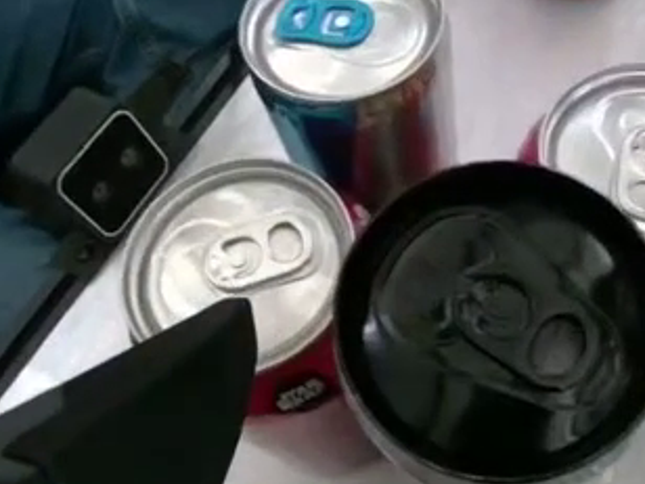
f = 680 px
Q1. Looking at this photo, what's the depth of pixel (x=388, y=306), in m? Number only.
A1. 0.117

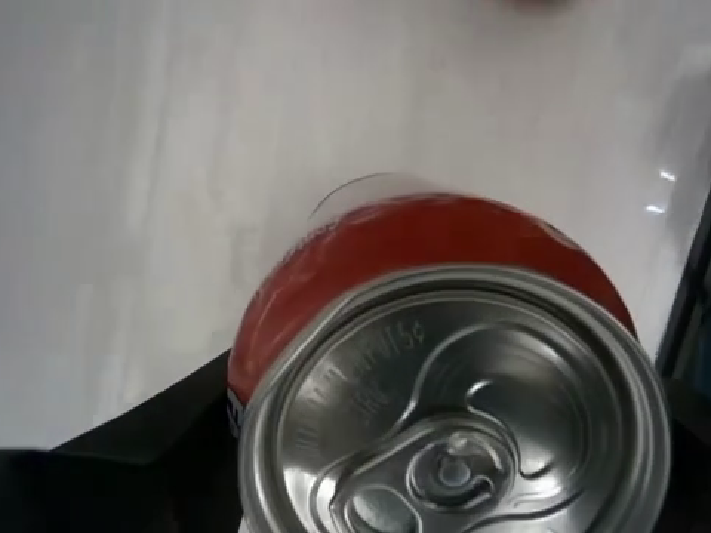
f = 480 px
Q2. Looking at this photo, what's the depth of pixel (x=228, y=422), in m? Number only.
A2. 0.073

